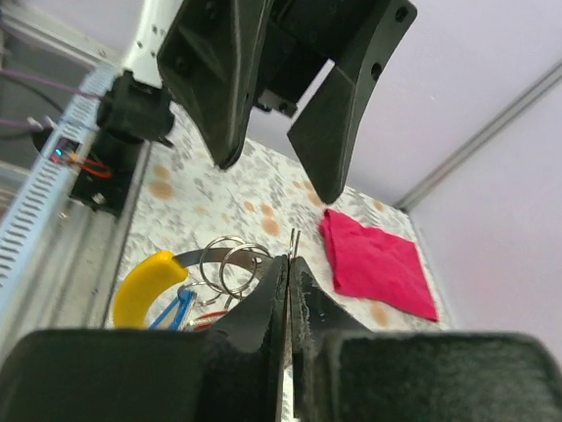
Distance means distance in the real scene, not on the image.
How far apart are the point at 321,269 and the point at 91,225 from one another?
38.8 centimetres

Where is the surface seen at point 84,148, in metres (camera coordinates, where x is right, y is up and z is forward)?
(-0.289, 0.092, 0.572)

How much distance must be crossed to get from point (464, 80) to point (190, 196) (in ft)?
2.180

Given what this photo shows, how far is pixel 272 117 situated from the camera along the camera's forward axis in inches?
34.89

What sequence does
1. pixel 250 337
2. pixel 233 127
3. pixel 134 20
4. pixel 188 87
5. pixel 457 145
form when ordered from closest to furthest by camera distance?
pixel 250 337, pixel 233 127, pixel 188 87, pixel 134 20, pixel 457 145

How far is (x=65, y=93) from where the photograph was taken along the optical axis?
0.627m

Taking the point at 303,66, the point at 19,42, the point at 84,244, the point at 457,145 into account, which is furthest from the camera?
the point at 457,145

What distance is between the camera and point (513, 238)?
2.662ft

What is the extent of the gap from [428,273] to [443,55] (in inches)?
19.94

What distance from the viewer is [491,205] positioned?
2.899ft

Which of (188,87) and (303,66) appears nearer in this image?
(188,87)

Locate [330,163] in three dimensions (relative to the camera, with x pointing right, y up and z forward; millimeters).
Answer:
(26, 25, 198)

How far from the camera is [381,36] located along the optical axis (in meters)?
0.204

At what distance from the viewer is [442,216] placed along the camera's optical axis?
1.002m

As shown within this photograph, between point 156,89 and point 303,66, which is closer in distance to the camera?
point 303,66

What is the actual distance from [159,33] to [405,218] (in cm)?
79.3

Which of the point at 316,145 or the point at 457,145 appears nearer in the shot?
the point at 316,145

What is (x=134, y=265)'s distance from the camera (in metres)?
0.495

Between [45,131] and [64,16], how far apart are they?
0.306 m

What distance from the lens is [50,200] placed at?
487 mm

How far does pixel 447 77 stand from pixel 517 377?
945 millimetres

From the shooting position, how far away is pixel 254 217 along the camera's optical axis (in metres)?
0.688

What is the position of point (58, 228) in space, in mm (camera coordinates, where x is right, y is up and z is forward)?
(-270, -21, 469)
